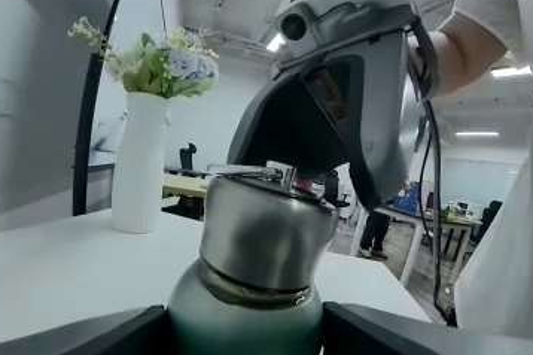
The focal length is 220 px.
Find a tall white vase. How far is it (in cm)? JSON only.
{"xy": [139, 167], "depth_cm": 35.7}
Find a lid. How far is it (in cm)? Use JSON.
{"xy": [267, 233], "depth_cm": 8.1}
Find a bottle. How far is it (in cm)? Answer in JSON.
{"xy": [244, 308], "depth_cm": 8.4}
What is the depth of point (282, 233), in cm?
8.1
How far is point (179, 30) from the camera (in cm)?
29.8
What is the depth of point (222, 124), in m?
4.436
